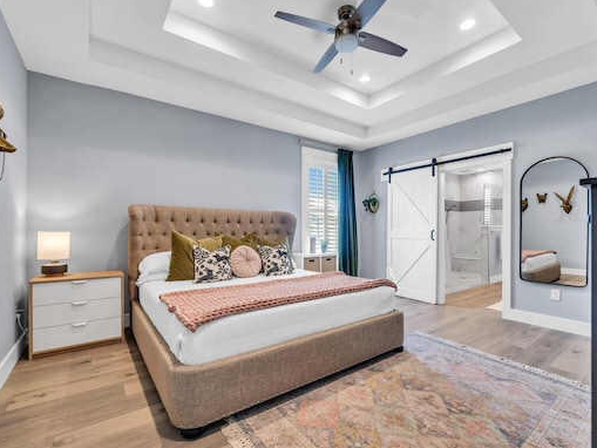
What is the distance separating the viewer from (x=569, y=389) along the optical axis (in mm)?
1980

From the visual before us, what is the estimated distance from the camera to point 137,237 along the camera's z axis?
330 centimetres

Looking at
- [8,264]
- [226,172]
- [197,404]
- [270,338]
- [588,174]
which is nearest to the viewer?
[197,404]

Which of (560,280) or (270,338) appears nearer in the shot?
(270,338)

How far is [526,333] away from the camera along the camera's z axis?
3080mm

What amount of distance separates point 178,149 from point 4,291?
6.90ft

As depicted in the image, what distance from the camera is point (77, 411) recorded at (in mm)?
1891

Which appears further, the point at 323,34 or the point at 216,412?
the point at 323,34

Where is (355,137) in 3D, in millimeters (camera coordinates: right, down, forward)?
(912, -1339, 4755)

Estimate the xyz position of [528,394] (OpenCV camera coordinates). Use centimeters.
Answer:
(154, 114, 194)

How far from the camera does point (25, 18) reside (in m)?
2.32

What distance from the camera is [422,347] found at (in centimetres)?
274

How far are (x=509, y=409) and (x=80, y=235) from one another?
12.9 feet

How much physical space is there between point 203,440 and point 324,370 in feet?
2.80

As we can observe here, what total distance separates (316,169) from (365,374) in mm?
3407

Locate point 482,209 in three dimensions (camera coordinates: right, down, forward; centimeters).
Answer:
(407, -32, 653)

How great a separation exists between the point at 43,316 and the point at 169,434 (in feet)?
5.72

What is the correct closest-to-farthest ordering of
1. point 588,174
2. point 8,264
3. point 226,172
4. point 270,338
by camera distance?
point 270,338 → point 8,264 → point 588,174 → point 226,172

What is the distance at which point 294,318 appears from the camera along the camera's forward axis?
204cm

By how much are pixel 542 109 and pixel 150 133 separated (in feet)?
14.6

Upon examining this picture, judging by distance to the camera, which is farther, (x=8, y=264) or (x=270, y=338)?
(x=8, y=264)

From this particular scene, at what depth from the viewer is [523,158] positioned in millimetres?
3504

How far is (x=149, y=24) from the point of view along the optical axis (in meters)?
2.53
